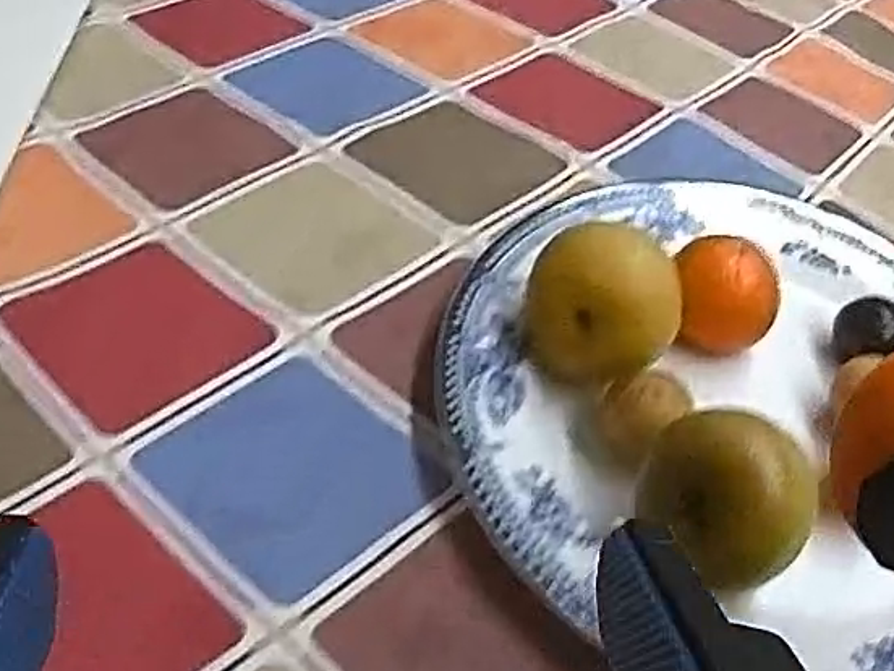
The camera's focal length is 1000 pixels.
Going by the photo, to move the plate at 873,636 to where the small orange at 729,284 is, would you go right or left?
Left
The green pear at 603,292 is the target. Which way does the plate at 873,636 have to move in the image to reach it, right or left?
Left
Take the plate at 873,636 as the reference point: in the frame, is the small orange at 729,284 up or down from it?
Up
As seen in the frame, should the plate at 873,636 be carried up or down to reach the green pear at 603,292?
Up
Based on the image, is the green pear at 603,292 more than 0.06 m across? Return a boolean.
False
